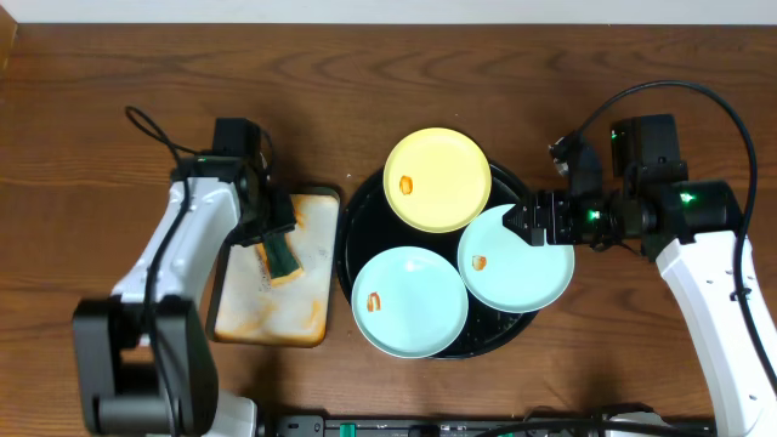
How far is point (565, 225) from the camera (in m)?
0.642
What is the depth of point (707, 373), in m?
0.461
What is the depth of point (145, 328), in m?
0.464
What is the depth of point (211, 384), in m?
0.492
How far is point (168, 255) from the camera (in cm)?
49.4
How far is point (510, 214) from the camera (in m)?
0.715
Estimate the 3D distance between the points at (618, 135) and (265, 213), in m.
0.444
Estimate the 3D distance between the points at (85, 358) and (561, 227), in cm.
49.3
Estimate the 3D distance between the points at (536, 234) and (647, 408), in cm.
26.7
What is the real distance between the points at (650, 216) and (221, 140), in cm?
48.3
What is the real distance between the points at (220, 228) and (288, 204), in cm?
21.3
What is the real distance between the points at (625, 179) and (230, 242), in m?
0.517
